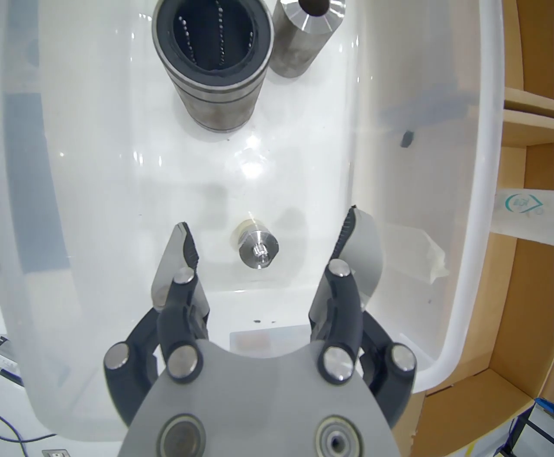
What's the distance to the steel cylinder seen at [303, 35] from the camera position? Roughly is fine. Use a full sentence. Along the camera's viewing axis, the steel cylinder seen at [303, 35] is 11 centimetres out.
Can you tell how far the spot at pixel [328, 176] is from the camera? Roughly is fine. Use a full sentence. The camera is separated from the spot at pixel [328, 176] by 18 centimetres.
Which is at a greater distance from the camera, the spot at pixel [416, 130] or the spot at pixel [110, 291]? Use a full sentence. In terms of distance to the camera, between the spot at pixel [416, 130] and the spot at pixel [110, 291] the larger belongs to the spot at pixel [110, 291].
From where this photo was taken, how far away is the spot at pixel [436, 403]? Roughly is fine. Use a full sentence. The spot at pixel [436, 403] is at a depth of 23 centimetres.
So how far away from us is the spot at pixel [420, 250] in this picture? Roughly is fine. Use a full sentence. The distance from the camera to the spot at pixel [420, 250] comes out to 12 centimetres.
